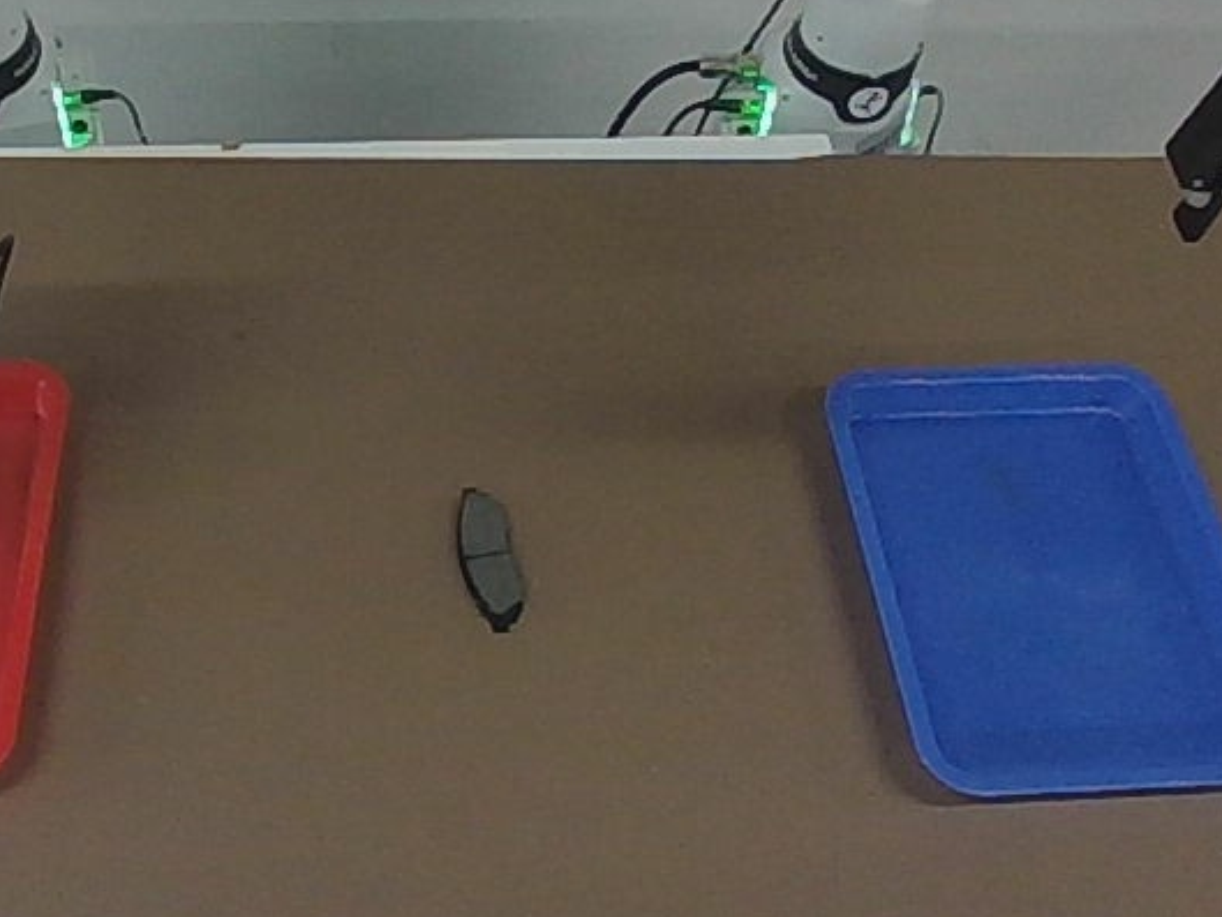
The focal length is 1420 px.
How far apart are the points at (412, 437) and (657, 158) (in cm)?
37.0
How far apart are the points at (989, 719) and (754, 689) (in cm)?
15.5
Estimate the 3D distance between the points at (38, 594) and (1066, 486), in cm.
74.8
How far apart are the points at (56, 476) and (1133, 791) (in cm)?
75.4
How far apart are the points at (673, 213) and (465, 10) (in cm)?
81.1
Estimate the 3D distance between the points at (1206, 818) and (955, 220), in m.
0.53
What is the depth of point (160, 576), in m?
0.99
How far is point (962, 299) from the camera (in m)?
1.16
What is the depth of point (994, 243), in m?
1.19
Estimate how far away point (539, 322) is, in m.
1.14
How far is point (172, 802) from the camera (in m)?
0.90
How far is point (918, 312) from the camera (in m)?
1.15
